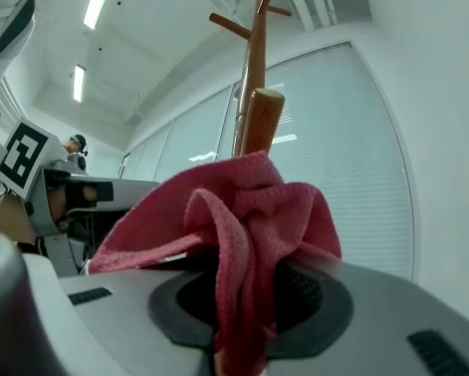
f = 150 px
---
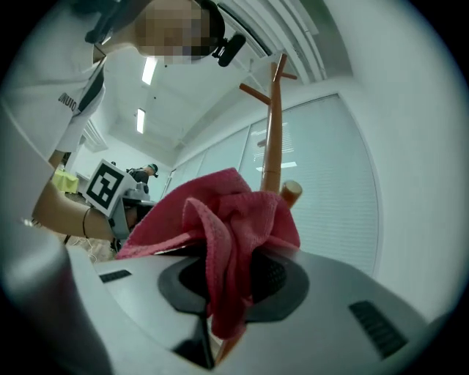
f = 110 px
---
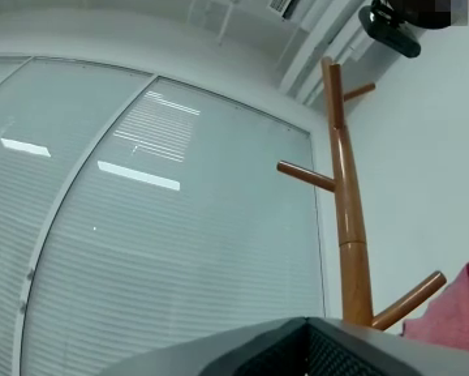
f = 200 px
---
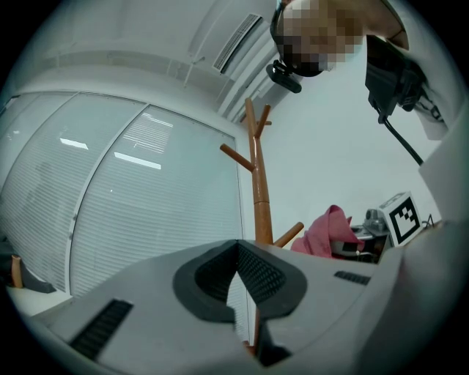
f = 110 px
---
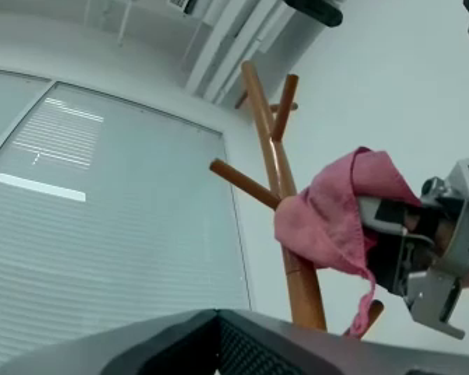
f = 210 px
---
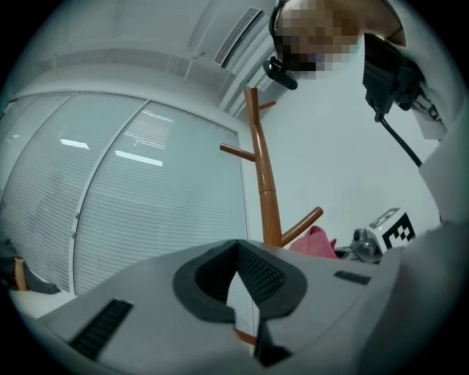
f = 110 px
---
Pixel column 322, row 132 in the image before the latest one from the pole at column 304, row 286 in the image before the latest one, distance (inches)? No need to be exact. around 39 inches
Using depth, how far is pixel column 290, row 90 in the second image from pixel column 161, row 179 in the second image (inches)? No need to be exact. around 136 inches
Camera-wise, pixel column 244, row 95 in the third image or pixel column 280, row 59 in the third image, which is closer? pixel column 244, row 95 in the third image
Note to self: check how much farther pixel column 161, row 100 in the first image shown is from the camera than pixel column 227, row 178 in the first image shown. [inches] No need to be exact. around 82 inches
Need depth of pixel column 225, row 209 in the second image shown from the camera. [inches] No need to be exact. around 3 inches
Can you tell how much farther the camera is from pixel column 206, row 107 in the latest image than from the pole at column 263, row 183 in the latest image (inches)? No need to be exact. around 35 inches
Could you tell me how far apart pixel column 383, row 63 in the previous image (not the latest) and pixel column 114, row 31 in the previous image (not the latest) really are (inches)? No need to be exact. around 69 inches
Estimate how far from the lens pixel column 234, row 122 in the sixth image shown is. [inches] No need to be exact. around 50 inches
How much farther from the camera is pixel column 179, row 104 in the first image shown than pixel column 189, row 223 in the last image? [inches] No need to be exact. 41 inches
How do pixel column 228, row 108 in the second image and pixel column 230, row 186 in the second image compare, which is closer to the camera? pixel column 230, row 186 in the second image
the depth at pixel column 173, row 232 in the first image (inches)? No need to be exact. around 4 inches
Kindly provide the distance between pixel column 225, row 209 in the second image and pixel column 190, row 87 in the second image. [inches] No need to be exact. around 87 inches
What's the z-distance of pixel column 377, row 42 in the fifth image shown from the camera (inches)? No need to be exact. around 33 inches
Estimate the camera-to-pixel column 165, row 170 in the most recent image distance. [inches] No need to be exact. around 24 inches
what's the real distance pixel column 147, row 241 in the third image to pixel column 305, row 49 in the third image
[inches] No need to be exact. around 53 inches
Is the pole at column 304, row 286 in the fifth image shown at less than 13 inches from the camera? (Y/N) Y
